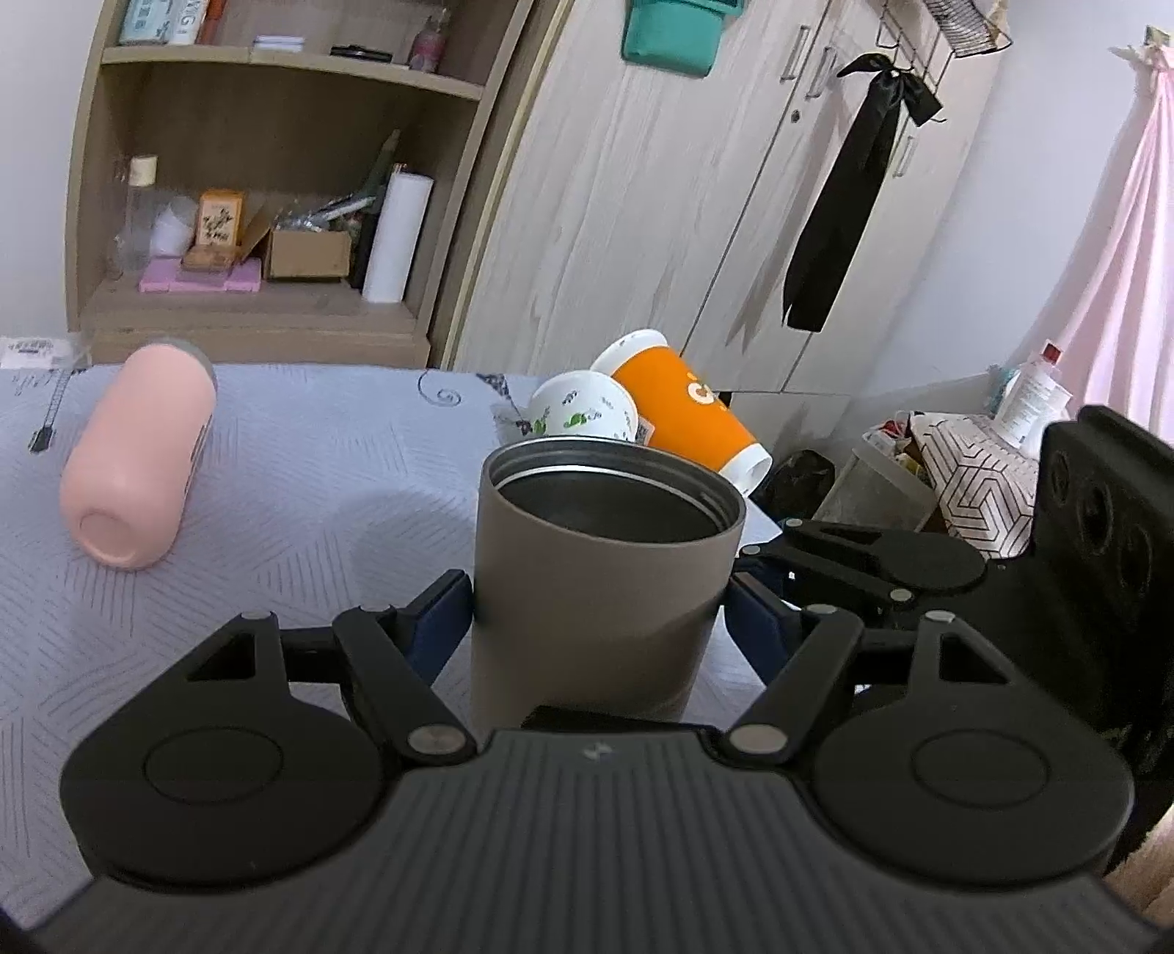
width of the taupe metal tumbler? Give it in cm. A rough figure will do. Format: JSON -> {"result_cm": 6}
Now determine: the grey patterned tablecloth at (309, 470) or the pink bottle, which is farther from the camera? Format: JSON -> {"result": "grey patterned tablecloth"}
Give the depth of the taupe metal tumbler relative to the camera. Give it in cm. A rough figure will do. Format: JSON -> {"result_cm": 11}
